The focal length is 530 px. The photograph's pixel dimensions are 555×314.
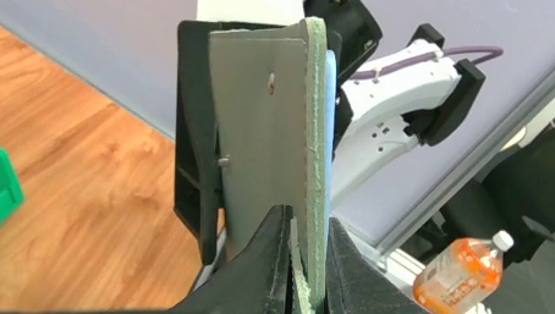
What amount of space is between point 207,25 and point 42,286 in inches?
17.51

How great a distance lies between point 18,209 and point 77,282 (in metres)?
0.12

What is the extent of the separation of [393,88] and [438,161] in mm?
460

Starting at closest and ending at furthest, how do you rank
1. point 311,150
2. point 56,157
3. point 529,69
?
point 311,150 < point 56,157 < point 529,69

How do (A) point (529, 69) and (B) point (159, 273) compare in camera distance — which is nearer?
(B) point (159, 273)

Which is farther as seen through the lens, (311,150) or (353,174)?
(353,174)

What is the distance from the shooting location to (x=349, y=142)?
0.61 metres

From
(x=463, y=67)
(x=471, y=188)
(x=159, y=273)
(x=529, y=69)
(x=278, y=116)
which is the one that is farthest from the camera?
(x=471, y=188)

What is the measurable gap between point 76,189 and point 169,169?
0.17m

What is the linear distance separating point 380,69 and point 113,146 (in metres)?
0.48

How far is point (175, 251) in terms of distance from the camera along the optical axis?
73.1 cm

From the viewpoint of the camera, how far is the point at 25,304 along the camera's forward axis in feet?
1.85

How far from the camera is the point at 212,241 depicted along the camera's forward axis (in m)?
0.23

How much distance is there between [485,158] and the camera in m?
0.87

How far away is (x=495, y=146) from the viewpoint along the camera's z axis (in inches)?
33.72

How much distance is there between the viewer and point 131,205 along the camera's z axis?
0.74m

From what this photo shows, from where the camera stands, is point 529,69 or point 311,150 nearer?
point 311,150

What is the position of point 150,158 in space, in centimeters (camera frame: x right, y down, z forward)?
(-19.8, 0.2, 84.6)

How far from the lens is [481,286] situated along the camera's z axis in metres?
0.88

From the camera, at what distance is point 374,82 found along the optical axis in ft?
1.59

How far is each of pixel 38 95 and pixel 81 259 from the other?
0.29 meters

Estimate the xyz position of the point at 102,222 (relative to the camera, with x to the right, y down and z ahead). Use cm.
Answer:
(-22.5, 8.5, 69.7)

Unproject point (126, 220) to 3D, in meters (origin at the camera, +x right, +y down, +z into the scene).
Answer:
(-0.202, 0.085, 0.724)
